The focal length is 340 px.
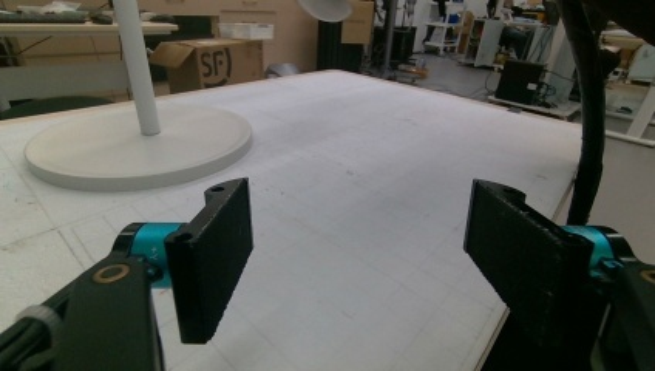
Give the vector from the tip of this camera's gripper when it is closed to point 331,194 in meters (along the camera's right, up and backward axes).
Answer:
(-0.006, 0.000, -0.178)

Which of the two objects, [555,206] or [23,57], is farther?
[23,57]

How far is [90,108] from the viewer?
1.669 ft

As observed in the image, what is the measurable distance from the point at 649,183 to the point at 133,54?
244.8 centimetres

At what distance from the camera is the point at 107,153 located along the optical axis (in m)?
0.310

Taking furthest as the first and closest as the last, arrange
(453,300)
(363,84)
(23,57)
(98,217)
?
(23,57) > (363,84) > (98,217) > (453,300)

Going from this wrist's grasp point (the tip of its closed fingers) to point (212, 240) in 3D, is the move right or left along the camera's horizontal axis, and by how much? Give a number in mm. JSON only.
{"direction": "left", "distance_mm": 37}

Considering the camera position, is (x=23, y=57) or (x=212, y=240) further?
(x=23, y=57)

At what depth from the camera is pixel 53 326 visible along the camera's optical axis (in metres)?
0.060

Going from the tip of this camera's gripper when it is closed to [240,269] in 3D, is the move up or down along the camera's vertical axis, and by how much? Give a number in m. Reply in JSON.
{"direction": "down", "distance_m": 0.018}

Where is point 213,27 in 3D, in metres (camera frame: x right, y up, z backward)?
(-0.796, 1.109, -2.334)

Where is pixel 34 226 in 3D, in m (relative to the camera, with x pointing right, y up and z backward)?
(-0.203, -0.028, -0.230)

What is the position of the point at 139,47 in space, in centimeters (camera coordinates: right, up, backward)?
(-17.6, 13.0, -31.2)

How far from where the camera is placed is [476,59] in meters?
3.707

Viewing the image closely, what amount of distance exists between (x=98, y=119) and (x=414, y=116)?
0.413m

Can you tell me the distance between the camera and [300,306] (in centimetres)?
18.5

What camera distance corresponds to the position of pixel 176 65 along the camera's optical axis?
5.597ft

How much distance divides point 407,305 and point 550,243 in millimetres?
130

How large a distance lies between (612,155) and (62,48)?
3438mm

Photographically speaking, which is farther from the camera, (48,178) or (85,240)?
(48,178)

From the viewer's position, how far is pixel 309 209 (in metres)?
0.269

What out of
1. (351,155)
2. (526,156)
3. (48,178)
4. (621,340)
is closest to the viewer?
(621,340)

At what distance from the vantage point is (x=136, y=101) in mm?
334

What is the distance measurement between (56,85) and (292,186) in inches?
77.42

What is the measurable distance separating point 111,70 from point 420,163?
6.432ft

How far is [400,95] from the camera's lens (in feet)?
2.025

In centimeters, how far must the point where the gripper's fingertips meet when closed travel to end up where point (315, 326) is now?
9.1
